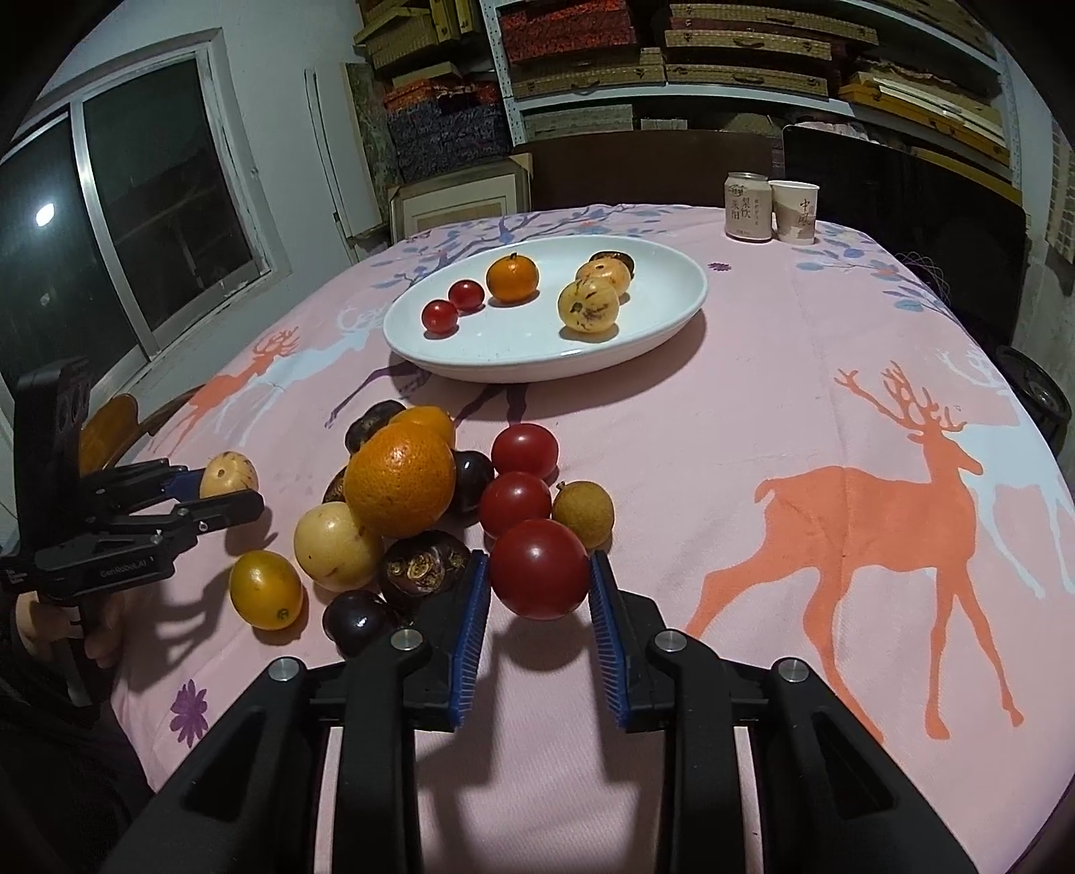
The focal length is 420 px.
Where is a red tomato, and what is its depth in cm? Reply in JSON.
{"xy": [539, 565], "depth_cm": 11.5}
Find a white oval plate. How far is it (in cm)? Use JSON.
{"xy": [498, 344], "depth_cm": 29.5}
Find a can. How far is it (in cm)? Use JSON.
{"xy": [748, 195], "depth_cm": 39.1}
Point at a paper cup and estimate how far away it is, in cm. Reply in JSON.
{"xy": [793, 198], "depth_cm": 37.4}
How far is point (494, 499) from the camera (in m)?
0.165
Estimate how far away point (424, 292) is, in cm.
35.5
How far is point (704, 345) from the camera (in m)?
0.266
